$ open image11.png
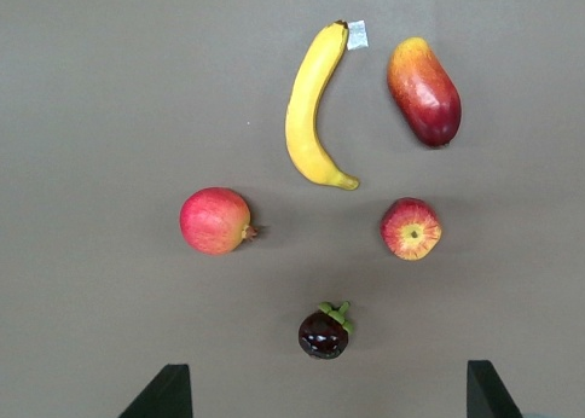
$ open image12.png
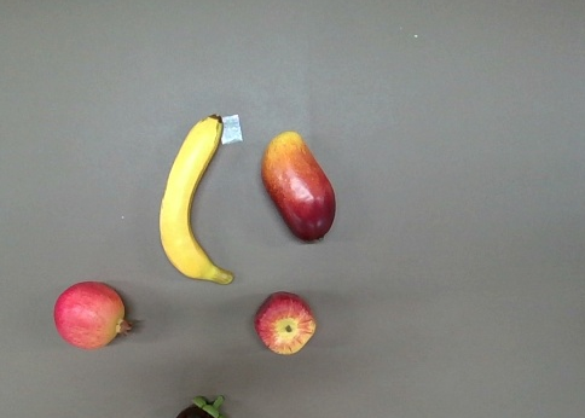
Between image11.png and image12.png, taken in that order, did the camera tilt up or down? up
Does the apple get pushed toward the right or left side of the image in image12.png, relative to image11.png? left
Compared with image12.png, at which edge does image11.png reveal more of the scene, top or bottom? bottom
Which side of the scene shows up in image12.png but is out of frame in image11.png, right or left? right
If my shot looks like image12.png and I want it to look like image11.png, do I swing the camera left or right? left
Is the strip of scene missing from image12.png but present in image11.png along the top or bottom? bottom
